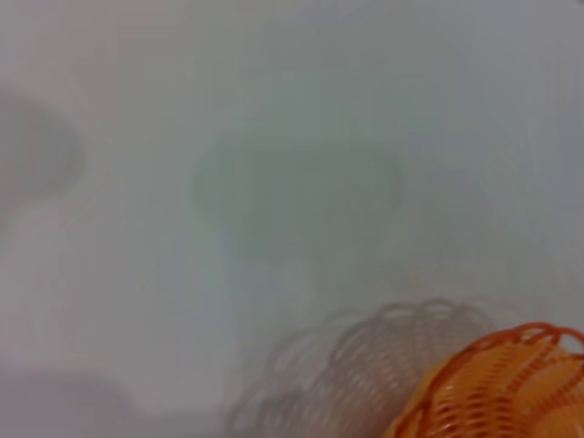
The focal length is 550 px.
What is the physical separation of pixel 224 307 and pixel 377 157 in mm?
115

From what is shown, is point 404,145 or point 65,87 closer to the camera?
point 65,87

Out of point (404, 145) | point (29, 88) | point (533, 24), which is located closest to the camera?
point (29, 88)

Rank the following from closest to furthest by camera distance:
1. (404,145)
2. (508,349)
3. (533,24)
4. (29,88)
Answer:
1. (29,88)
2. (508,349)
3. (404,145)
4. (533,24)

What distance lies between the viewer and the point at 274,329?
218 mm

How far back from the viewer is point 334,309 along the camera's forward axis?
0.785 ft

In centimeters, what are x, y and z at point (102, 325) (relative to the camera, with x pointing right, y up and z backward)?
(-5.9, -3.3, -17.9)

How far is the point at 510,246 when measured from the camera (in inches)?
13.02

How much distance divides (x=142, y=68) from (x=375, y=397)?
166 mm

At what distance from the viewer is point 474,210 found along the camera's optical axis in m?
0.316

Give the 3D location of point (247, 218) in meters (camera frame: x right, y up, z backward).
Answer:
(-0.015, 0.001, -0.221)

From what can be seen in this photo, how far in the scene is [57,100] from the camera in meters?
0.184

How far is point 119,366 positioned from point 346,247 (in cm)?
11.3

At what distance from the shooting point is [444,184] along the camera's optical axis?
304 millimetres

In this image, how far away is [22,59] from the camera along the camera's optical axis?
0.180 metres

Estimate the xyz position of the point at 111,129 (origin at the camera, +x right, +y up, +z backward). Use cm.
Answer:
(-6.0, 3.2, -19.3)

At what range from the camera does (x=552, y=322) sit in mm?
343

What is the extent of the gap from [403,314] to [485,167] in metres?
0.119

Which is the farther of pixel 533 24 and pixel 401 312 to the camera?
pixel 533 24

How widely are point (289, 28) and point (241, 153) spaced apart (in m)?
0.070

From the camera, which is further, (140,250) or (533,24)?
(533,24)

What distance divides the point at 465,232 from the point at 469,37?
0.127 meters

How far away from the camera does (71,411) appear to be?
169 millimetres
